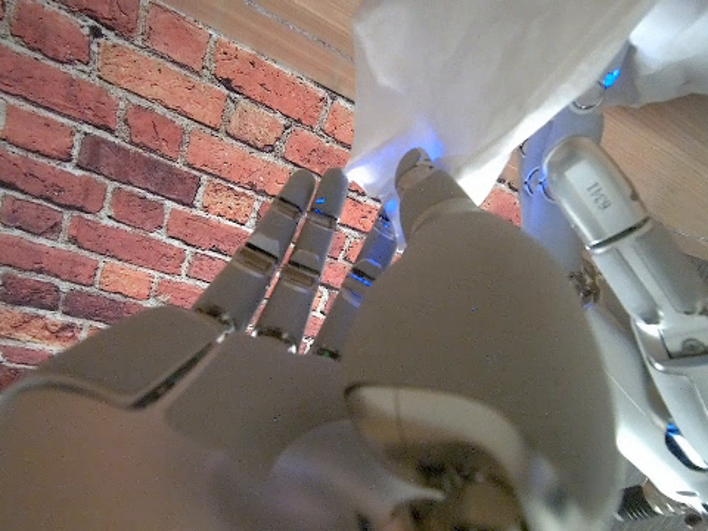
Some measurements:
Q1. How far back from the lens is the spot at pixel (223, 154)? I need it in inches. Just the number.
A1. 22.9

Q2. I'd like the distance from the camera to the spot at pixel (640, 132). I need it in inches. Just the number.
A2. 8.3

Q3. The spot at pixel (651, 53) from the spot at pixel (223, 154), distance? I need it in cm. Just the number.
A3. 57.9

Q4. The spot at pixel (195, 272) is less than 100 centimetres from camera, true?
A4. yep

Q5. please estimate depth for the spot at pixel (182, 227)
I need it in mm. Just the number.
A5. 612

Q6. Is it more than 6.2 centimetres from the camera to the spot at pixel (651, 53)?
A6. yep

